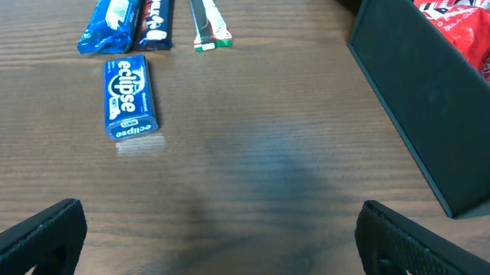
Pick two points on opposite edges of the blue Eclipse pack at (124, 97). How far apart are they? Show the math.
True span: about 3.7 cm
Edges: (105, 101), (150, 93)
Span in the image = sqrt((150 - 105)^2 + (101 - 93)^2) = 46 px
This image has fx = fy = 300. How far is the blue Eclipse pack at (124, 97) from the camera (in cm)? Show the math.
Distance from the camera = focal length * true span / span in the image = 300 * 3.7 / 46 = 24.1 cm
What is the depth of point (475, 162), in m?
0.169
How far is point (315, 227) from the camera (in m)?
0.199
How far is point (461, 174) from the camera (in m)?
0.181
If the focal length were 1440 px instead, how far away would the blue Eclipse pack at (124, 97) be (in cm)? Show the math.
Distance from the camera = focal length * true span / span in the image = 1440 * 3.7 / 46 = 115.8 cm
